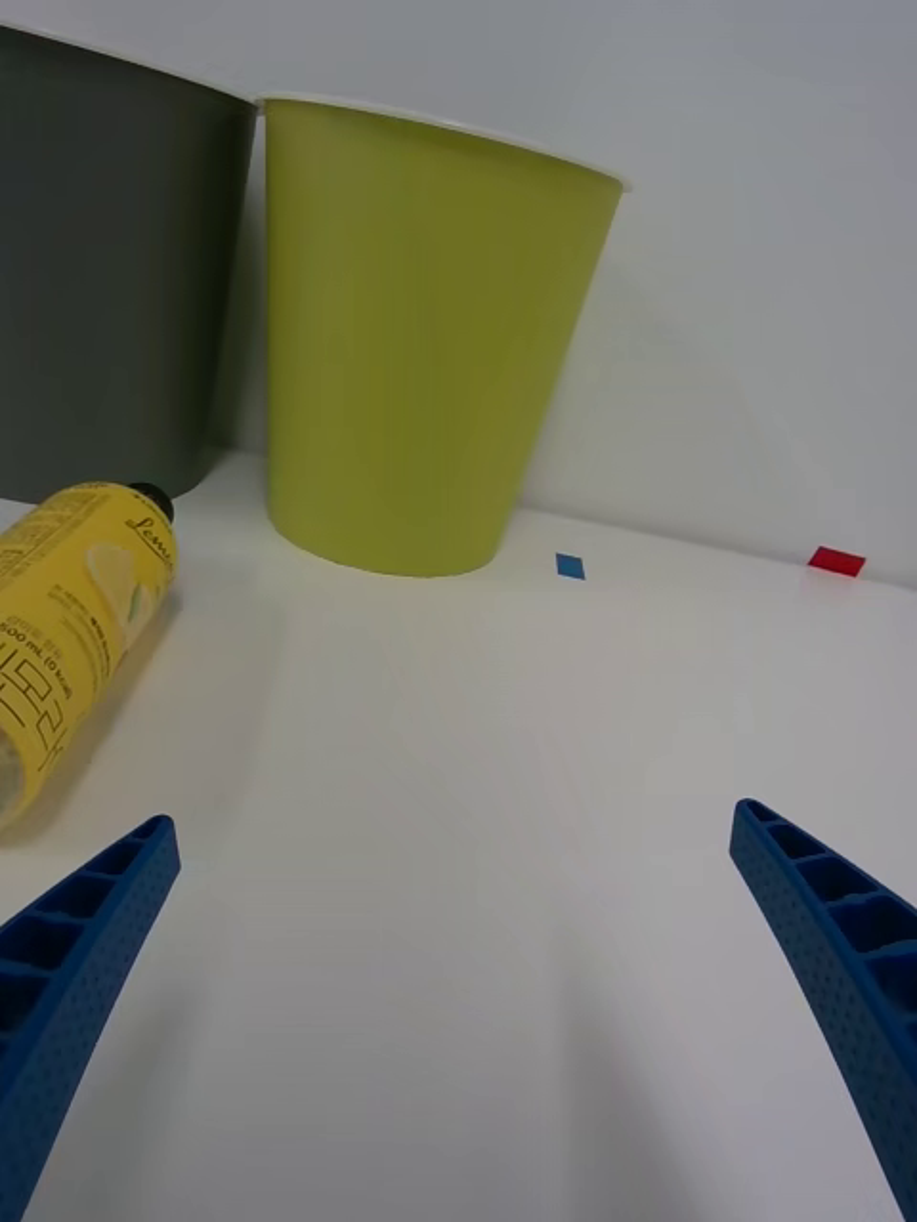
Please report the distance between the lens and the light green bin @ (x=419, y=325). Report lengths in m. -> 0.372 metres
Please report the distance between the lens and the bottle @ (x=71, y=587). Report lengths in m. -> 0.254 metres
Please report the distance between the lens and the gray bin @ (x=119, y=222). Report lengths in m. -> 0.372 metres
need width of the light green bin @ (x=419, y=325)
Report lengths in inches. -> 6.5 inches
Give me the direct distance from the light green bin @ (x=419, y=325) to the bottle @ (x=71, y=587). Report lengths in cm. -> 21.1 centimetres
